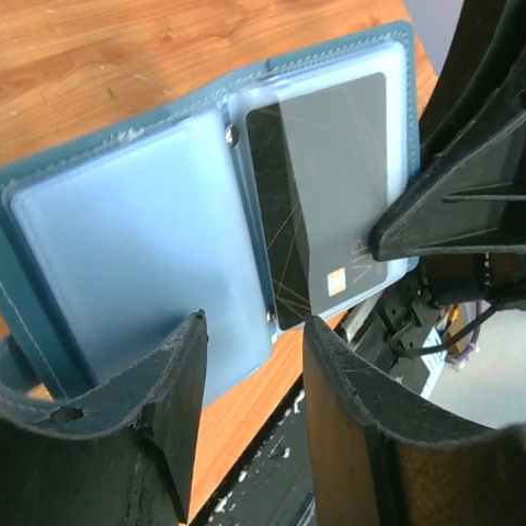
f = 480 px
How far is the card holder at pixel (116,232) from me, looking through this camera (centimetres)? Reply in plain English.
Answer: Roughly 12.3 cm from the viewpoint.
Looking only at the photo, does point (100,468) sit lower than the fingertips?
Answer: Yes.
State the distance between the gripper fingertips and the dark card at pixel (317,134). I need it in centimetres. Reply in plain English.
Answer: About 6.4 cm.
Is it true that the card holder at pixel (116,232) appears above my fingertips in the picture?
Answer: Yes.
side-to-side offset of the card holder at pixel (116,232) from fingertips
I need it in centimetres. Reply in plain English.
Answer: Roughly 3.6 cm left.
